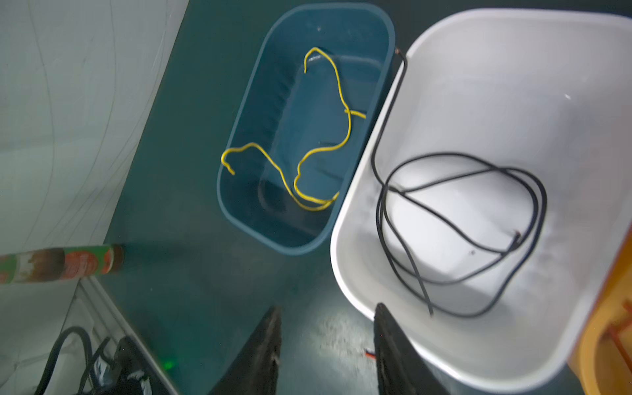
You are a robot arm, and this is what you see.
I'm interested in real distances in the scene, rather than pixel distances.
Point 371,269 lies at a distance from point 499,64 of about 213mm.
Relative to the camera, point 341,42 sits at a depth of 270mm.
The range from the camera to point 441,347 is 163mm.
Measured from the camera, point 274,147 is 318mm away.
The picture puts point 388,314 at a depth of 84mm.
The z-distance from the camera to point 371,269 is 222mm.
